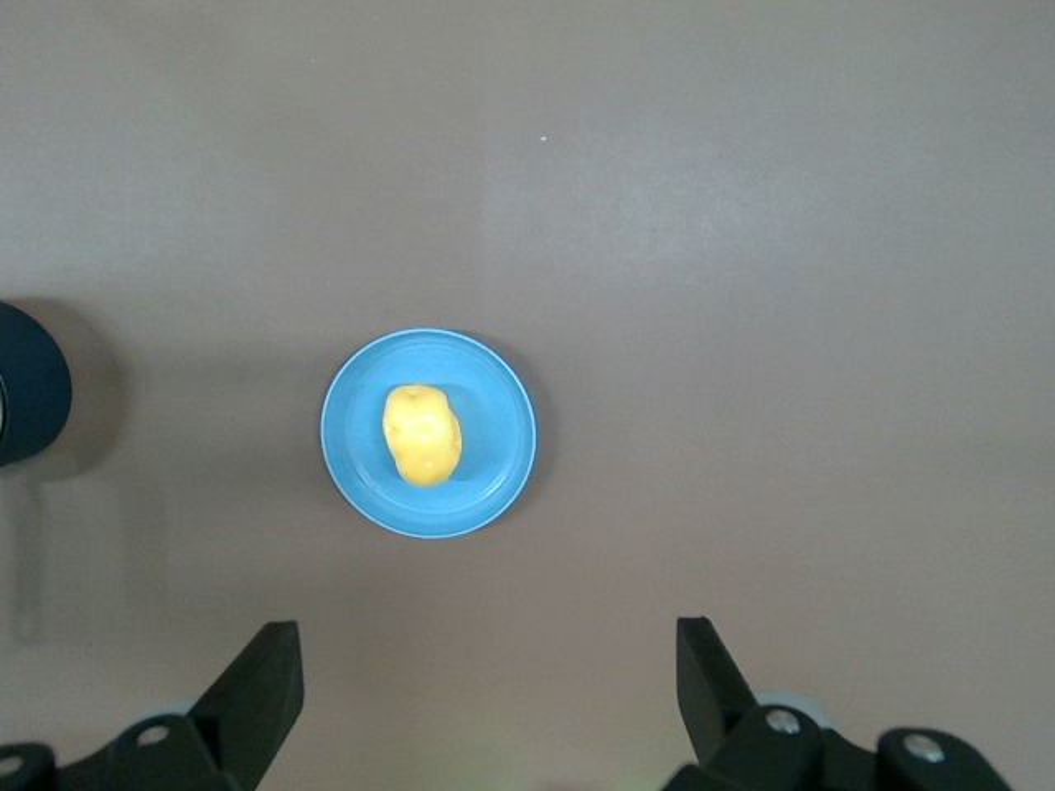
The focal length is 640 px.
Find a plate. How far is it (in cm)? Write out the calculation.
Location: (488, 399)
Edges: (322, 433), (534, 433)
Apparent span = 534 − 322 = 212 px
Real span ≈ 19.8 cm
Distance from the camera = focal length × real span ÷ apparent span = 640 × 19.8 ÷ 212 = 59.8 cm
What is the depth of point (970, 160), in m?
0.548
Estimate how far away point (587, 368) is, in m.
0.594
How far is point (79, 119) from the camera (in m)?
0.563
